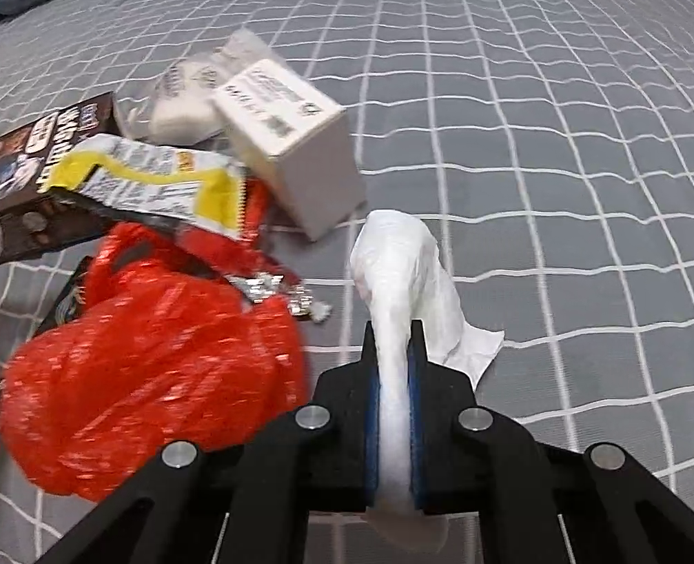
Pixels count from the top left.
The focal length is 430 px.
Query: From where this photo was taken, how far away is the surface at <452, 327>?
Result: 14.8 centimeters
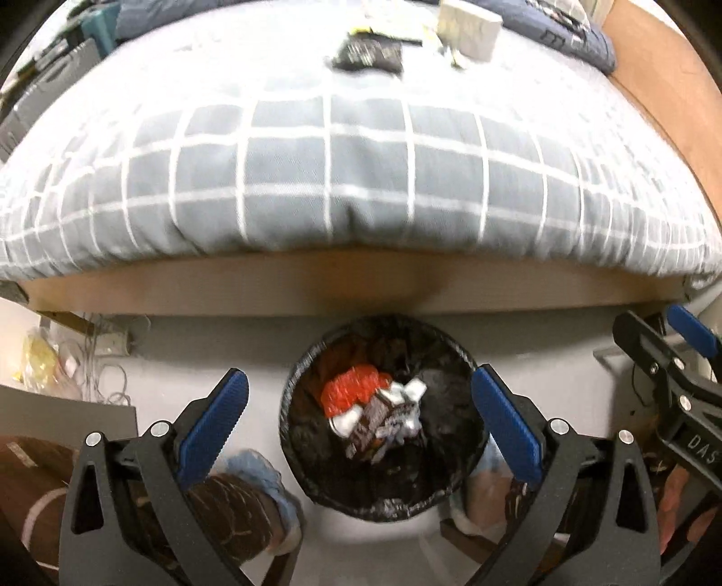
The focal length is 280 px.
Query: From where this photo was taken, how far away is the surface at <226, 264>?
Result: 22.4 centimeters
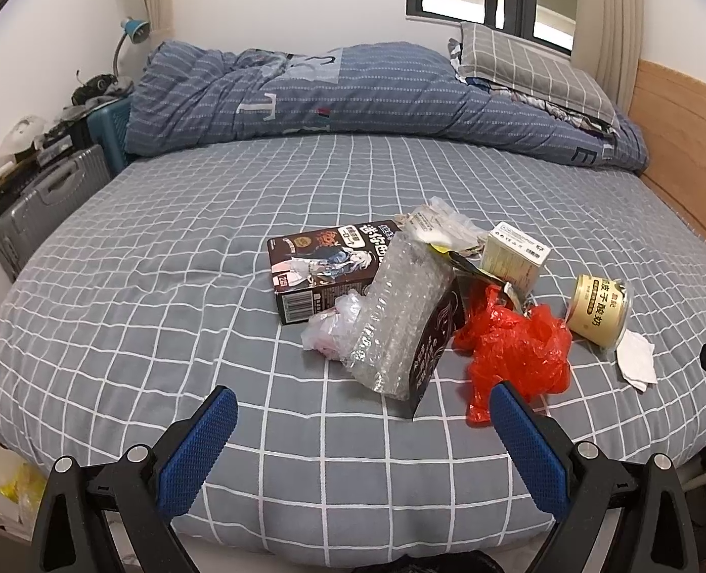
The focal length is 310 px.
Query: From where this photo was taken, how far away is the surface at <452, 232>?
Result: 38.9 centimeters
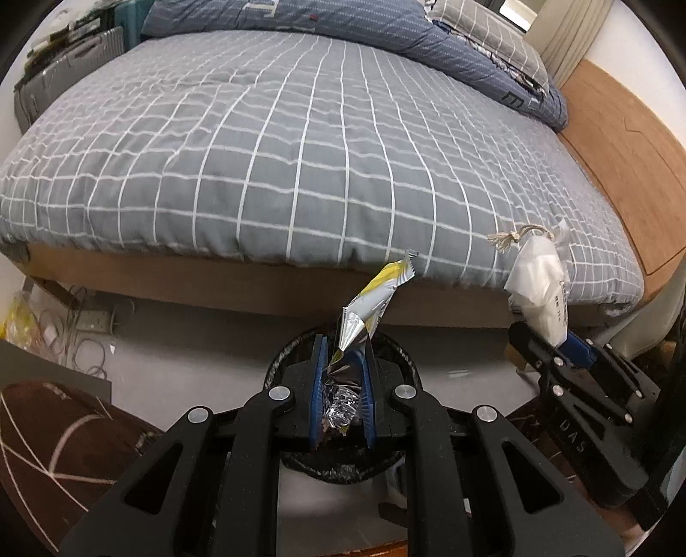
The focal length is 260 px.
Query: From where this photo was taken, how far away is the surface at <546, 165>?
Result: 49.3 centimeters
